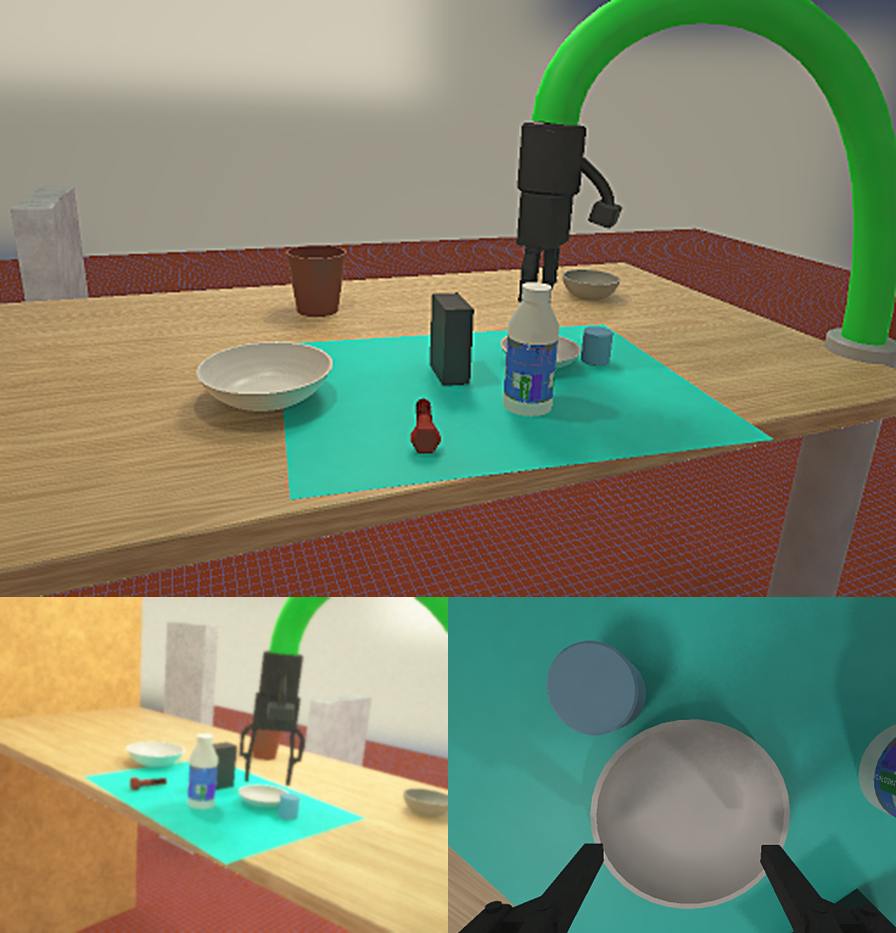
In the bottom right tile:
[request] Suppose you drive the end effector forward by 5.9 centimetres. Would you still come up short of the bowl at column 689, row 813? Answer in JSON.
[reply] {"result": false}
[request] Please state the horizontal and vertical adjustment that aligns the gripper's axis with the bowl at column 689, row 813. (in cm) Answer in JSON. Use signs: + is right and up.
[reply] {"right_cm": 0.4, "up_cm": 0.8}
